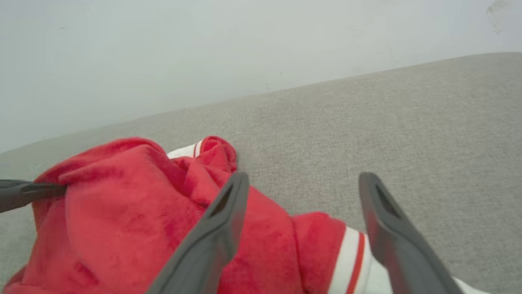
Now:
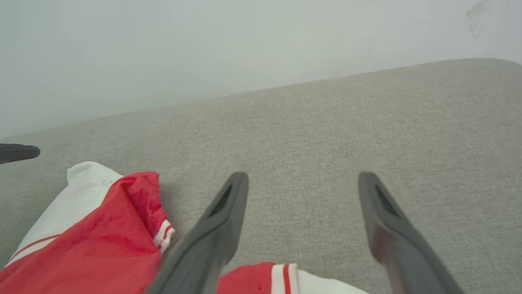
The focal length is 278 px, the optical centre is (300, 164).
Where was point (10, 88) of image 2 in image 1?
[46, 94]
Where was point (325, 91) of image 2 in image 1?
[347, 87]
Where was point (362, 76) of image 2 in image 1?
[383, 73]
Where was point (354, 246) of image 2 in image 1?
hidden
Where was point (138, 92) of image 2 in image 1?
[164, 96]
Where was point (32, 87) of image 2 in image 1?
[66, 93]
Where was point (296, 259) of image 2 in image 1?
hidden
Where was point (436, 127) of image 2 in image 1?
[463, 117]
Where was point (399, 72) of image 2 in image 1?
[422, 67]
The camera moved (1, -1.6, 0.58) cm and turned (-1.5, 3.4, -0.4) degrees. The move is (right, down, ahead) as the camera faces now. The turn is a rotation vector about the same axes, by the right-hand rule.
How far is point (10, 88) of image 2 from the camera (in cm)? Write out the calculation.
Match in image 1: (46, 94)
Lens distortion: too large to triangulate
Depth by eye: about 59.3 cm
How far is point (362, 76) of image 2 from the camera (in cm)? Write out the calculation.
Match in image 1: (383, 73)
Lens distortion: small
Corrected for the turn = (383, 73) rotated by (1.5, -3.4, 0.4) degrees = (367, 67)
Disparity in y = 67 - 76 = -9 px, too small to triangulate
Depth by eye: about 43.1 cm
